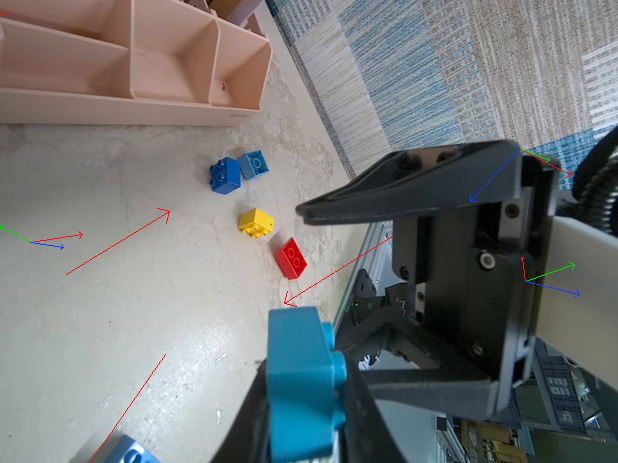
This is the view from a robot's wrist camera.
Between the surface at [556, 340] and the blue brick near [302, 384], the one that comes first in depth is the blue brick near [302, 384].
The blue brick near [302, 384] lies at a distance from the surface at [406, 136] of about 61 centimeters.
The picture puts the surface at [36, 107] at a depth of 18 centimeters.
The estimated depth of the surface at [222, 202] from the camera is 32 centimeters.
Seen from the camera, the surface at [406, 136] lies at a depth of 58 centimeters.
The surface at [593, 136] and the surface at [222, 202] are 63 centimeters apart.
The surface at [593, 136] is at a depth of 44 centimeters.
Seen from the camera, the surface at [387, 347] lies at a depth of 16 centimeters.
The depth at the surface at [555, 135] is 46 centimeters.
